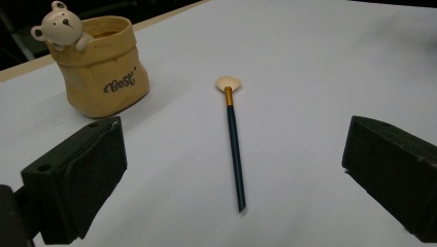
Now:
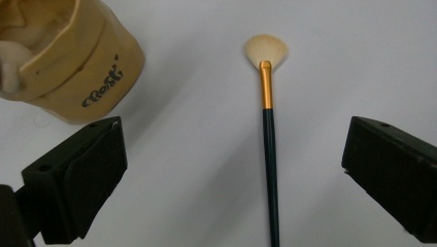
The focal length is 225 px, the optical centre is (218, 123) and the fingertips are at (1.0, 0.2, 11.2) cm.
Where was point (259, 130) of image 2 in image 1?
[225, 129]
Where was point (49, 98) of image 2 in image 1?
[90, 70]
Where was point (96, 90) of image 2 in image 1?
[117, 80]
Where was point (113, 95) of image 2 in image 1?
[124, 95]
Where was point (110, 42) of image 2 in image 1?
[134, 57]
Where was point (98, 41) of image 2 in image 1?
[129, 50]
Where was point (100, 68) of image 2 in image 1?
[124, 67]
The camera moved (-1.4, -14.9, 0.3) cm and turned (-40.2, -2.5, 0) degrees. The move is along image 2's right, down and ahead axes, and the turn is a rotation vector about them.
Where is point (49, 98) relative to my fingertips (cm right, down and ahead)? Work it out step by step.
Match in image 1: (90, 70)
Lens distortion: small
With the camera's turn undone = (90, 70) rotated by (40.2, 2.5, 0) degrees = (29, -173)
Shift in y = -173 - 98 = -271 px
Pixels from centre = -173 - 123 = -296 px
Depth = (focal length * move down - pixels from centre * move ahead) / shift = (225 * (-14.9) - (-296) * 0.3) / (-271) = (-3352.5 - (-88.8)) / (-271) = -3263.7 / (-271) = 12.0 cm
Right of the camera = (x - centre x) * depth / focal length = (49 - 218) * 12.0 / 225 = -9.0 cm
Down from the camera = (y - centre y) * depth / focal length = (98 - 123) * 12.0 / 225 = -1.3 cm
From the fingertips = (right, down, depth) - fingertips = (-9.0, -1.3, 12.0) - (1.0, 0.2, 11.2) = (-10.0, -1.5, 0.8) cm
Would closing now pinch that exact spot? no
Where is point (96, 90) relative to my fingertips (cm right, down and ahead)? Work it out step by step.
Match in image 1: (117, 80)
Lens distortion: small
With the camera's turn undone = (117, 80) rotated by (40.2, 2.5, 0) degrees = (77, -150)
Shift in y = -150 - 90 = -240 px
Pixels from centre = -150 - 123 = -273 px
Depth = (focal length * move down - pixels from centre * move ahead) / shift = (225 * (-14.9) - (-273) * 0.3) / (-240) = (-3352.5 - (-81.9)) / (-240) = -3270.6 / (-240) = 13.6 cm
Right of the camera ~ -7.5 cm
Down from the camera ~ -2.1 cm
From the fingertips = (right, down, depth) - fingertips = (-7.5, -2.1, 13.6) - (1.0, 0.2, 11.2) = (-8.5, -2.3, 2.4) cm
Would closing now pinch that exact spot? no
